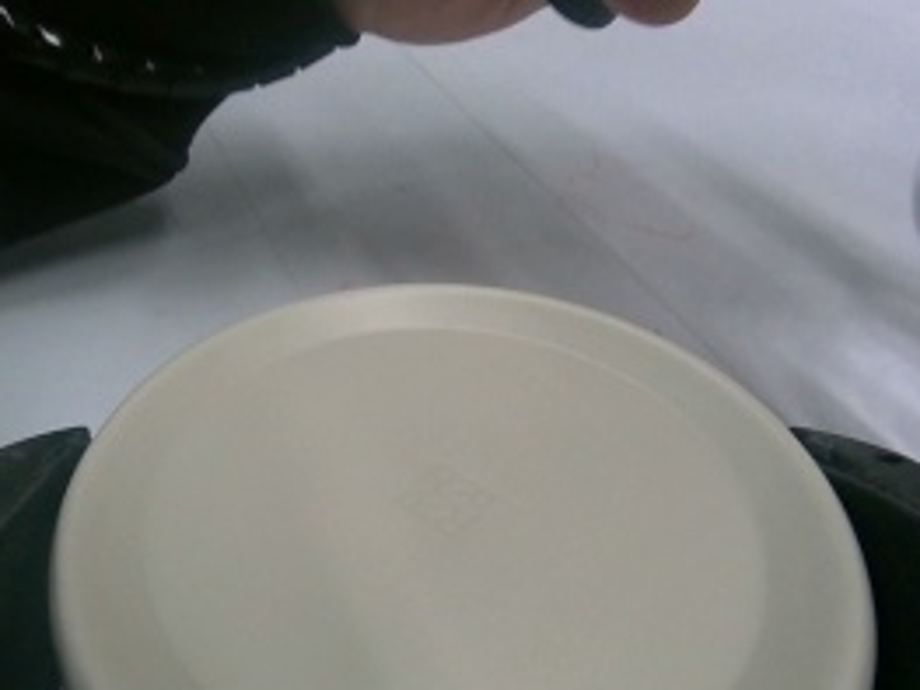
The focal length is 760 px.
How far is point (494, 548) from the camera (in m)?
0.072
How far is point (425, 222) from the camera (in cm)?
24.7
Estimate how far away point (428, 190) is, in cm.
25.8
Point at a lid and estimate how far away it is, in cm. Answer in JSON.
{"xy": [463, 586], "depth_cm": 7.0}
